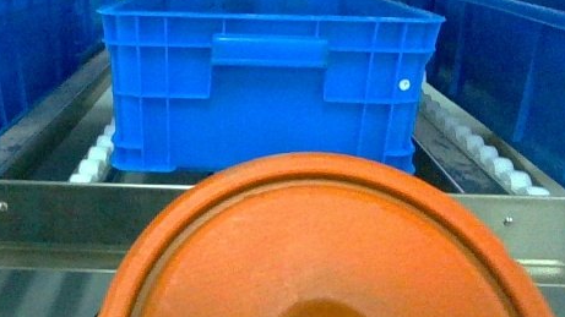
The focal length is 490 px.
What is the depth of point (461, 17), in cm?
72.2
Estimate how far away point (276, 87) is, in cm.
46.2
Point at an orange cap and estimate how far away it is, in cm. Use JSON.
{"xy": [311, 287], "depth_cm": 8.9}
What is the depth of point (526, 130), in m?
0.568
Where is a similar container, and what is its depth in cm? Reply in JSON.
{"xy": [235, 70], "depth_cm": 45.6}
